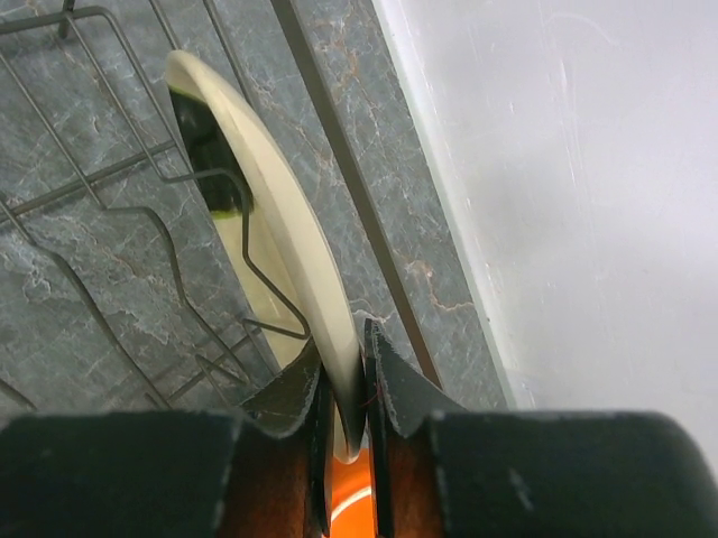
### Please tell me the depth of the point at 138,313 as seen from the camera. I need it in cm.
Its depth is about 22.5 cm.

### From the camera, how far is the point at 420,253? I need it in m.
0.373 m, roughly.

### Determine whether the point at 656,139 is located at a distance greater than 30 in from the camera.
No

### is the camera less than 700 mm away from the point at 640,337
Yes

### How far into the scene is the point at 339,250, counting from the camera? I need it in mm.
Roughly 313 mm from the viewpoint.

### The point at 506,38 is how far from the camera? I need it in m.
Around 0.303 m.

